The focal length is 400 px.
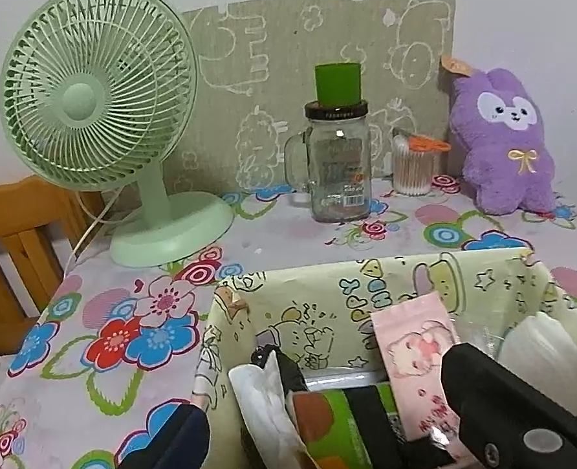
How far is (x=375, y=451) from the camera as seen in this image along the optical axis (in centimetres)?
15.7

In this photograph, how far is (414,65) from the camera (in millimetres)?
521

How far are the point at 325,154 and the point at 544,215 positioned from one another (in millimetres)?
298

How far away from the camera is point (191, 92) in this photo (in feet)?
1.196

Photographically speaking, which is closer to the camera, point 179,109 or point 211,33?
point 179,109

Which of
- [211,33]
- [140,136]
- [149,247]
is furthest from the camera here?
[211,33]

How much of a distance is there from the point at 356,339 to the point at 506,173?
336mm

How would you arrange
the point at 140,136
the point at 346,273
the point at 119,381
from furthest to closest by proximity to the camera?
the point at 140,136 → the point at 119,381 → the point at 346,273

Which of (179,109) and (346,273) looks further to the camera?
(179,109)

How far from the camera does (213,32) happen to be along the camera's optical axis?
0.504 meters

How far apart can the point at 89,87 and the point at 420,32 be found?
0.430m

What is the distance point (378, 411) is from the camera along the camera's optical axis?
0.172 metres

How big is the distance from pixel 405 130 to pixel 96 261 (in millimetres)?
474

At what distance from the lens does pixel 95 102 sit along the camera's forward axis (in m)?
0.323

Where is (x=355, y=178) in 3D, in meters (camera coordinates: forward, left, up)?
(0.454, -0.075, 0.066)

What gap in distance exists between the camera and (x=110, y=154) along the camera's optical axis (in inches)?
14.08

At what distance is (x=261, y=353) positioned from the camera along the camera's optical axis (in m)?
0.225

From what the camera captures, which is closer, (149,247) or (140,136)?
(140,136)

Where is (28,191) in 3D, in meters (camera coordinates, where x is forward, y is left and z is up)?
(0.562, 0.439, 0.089)

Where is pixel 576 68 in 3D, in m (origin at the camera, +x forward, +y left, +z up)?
(0.492, -0.448, 0.302)

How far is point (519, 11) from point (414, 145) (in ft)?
0.968

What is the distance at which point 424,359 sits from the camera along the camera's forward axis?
178 millimetres

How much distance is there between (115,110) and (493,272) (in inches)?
13.31
